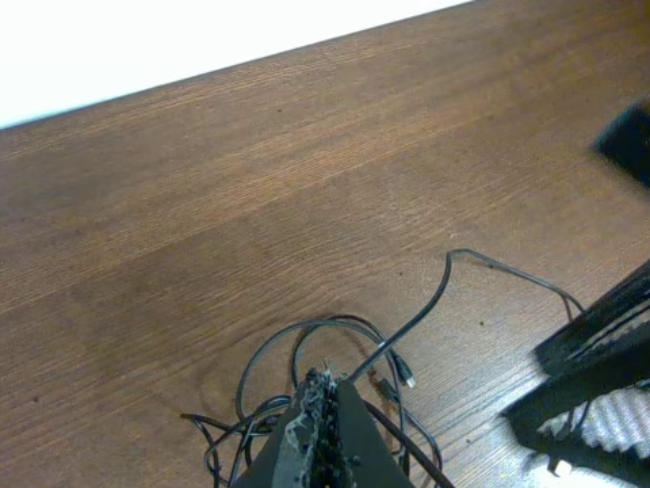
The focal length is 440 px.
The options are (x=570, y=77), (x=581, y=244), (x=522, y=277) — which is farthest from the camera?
(x=570, y=77)

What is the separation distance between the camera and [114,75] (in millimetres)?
385

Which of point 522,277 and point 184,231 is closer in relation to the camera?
point 184,231

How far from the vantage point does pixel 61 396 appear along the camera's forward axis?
0.325 m

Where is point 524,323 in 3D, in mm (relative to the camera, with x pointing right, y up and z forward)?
(196, -78, 425)

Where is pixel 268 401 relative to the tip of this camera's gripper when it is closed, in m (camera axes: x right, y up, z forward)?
(-0.046, -0.092, 0.256)

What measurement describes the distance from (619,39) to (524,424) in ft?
2.130

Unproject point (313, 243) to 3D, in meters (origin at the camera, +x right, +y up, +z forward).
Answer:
(-0.010, 0.001, 0.404)

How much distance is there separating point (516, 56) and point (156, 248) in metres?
0.477

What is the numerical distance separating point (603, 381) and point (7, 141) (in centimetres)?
44.7

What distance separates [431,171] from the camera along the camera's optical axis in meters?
0.456

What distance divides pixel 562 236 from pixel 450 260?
0.142 metres

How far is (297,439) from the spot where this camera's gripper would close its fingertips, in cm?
3.0

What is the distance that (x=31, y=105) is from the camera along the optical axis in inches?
14.63

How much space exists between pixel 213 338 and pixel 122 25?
0.256 meters

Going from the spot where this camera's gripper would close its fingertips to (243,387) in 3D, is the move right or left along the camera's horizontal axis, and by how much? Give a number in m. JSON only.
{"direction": "left", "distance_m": 0.067}

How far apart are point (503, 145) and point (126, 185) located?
0.391 metres

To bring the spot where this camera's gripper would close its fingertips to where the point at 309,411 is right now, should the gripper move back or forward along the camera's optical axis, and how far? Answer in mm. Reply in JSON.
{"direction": "back", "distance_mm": 20}

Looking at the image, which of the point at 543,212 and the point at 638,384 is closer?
the point at 638,384

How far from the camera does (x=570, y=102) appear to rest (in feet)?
1.751

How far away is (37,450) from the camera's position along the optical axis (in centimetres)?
31.2

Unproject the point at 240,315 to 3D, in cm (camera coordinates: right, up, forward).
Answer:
(-7.1, -6.0, 37.0)

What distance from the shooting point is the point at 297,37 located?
1.492ft

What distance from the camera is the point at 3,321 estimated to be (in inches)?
13.08

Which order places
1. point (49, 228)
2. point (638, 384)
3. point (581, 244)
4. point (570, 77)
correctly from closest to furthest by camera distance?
point (638, 384) → point (49, 228) → point (581, 244) → point (570, 77)

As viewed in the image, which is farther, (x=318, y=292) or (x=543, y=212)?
(x=543, y=212)

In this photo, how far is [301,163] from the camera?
1.398 feet
